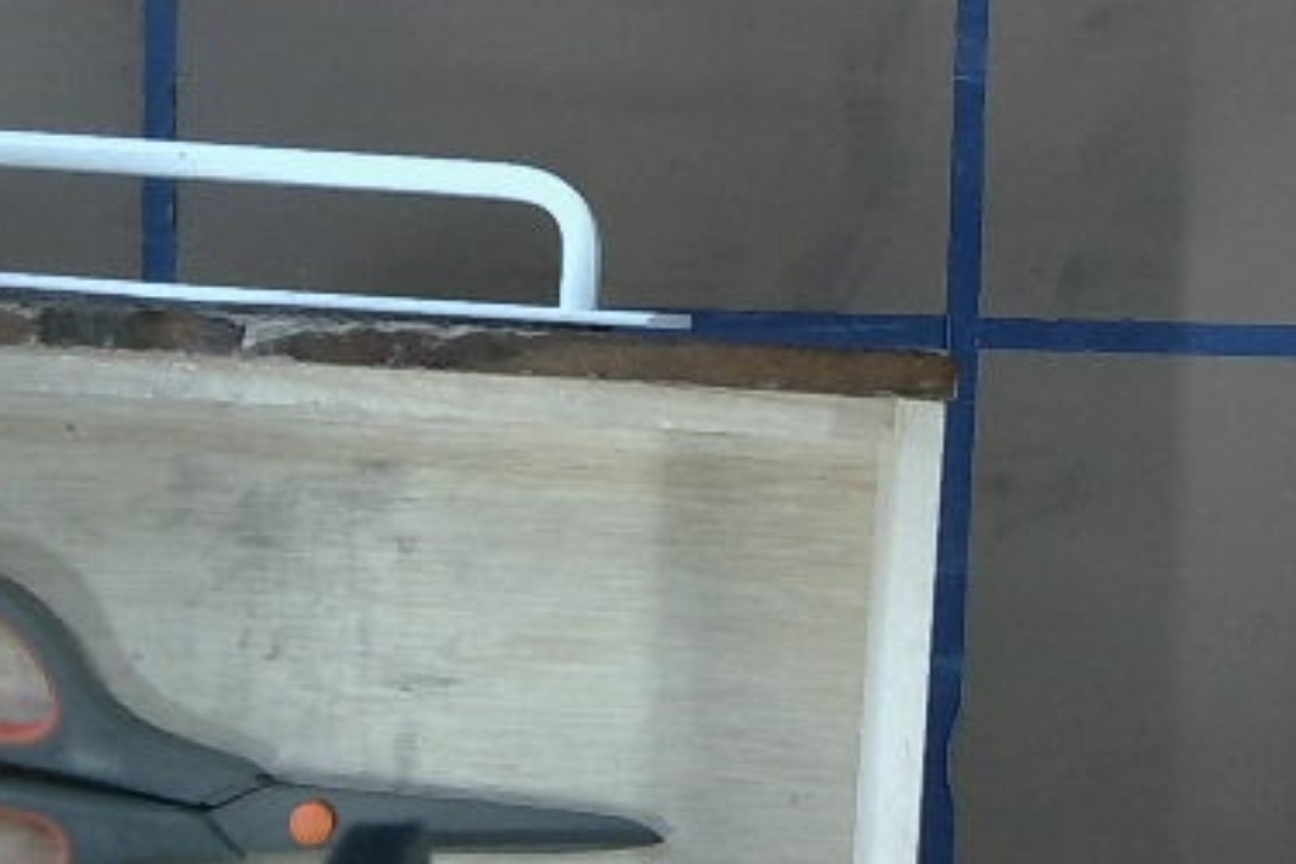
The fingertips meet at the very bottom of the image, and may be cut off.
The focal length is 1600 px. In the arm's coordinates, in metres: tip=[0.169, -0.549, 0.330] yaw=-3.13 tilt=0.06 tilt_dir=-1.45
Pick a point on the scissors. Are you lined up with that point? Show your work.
Scissors: pixel (129, 782)
Where the gripper would land: (849, 477)
Gap right in the image: about -0.167 m
Gap up in the image: about -0.066 m
Image right, in the arm's axes = (cos(yaw), sin(yaw)) = (cos(-3.13), sin(-3.13)) = (-1.000, -0.012)
Image up, in the arm's axes = (-sin(yaw), cos(yaw)) = (0.012, -1.000)
Move = gap right * image right + gap up * image up = -0.167 * (-1.000, -0.012) + (-0.066) * (0.012, -1.000) = (0.166, 0.068) m
New position = tip + move = (0.169, -0.549) + (0.166, 0.068) = (0.335, -0.481) m
Length of the move = sqrt(0.166^2 + 0.068^2) = 0.179 m
Lined up (within 0.02 m)? 0.179 >= 0.02, so no
